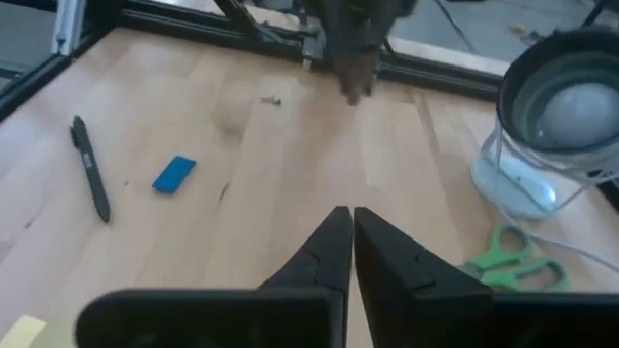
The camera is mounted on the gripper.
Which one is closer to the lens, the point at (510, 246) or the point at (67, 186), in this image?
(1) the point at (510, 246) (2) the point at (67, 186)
2
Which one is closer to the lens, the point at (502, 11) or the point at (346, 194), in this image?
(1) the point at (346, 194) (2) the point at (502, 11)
1
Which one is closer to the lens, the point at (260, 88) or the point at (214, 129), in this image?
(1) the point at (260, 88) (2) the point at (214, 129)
2
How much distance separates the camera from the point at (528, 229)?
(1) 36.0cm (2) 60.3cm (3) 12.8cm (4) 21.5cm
1
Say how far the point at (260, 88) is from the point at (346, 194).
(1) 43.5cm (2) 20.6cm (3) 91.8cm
2
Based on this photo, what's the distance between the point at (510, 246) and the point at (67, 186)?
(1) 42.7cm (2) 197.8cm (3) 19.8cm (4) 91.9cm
1
